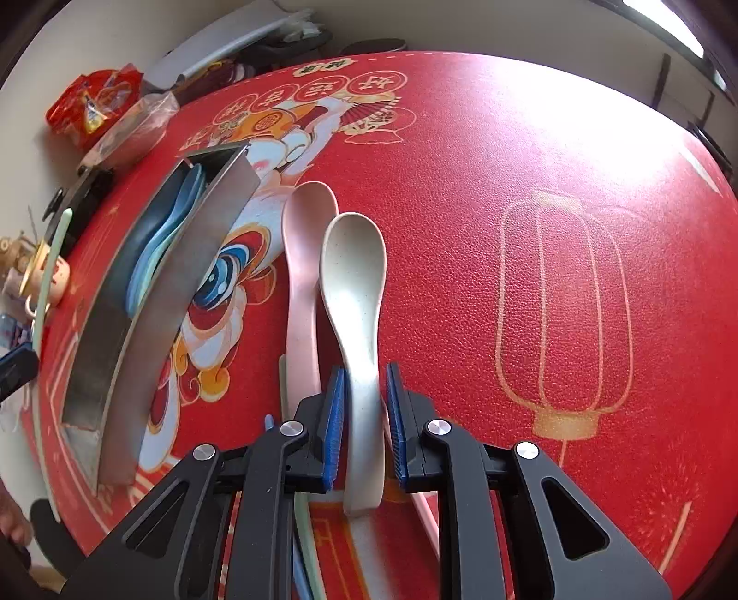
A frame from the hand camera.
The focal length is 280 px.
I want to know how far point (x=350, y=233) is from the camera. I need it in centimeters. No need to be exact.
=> 14 centimeters
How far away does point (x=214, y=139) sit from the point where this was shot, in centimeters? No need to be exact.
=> 28 centimeters
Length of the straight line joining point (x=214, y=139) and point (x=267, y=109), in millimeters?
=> 77 millimeters
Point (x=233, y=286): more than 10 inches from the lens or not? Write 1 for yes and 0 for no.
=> 0
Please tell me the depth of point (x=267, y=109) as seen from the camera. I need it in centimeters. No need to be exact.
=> 28 centimeters
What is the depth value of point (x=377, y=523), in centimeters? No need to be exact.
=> 10 centimeters
